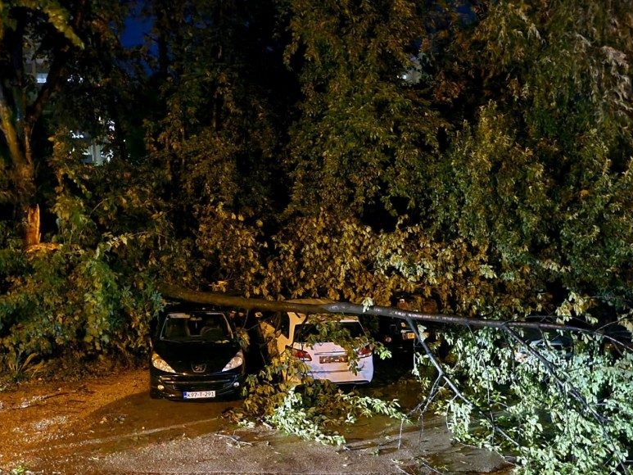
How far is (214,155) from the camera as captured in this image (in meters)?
10.9

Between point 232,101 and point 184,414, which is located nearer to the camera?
point 184,414

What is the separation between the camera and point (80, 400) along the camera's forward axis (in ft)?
31.6

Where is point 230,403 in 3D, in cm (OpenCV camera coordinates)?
(-135, 260, 955)

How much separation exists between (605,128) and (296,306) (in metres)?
6.04

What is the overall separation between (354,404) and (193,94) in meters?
6.53

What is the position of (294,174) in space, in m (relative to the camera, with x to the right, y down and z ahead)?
(-0.41, -1.18, 11.35)

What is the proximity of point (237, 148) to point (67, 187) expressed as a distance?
9.83 feet

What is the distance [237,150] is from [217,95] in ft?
5.34

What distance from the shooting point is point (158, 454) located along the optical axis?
7.45 meters

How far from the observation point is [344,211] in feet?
34.7

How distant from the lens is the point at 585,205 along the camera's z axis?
967 cm

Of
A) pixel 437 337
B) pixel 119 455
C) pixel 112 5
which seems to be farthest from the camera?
pixel 112 5

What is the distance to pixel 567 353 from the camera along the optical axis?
7448mm

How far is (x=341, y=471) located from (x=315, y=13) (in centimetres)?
770

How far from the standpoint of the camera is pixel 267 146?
11864mm

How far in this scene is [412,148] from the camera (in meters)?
10.5

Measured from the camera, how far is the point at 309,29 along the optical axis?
10922 mm

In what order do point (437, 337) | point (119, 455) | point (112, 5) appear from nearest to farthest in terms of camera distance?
point (119, 455)
point (437, 337)
point (112, 5)

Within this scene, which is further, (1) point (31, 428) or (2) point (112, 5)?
(2) point (112, 5)

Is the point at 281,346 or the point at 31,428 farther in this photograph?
the point at 281,346

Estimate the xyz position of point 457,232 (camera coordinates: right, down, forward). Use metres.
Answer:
(2.31, -0.07, 10.09)

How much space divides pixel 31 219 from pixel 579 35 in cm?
959
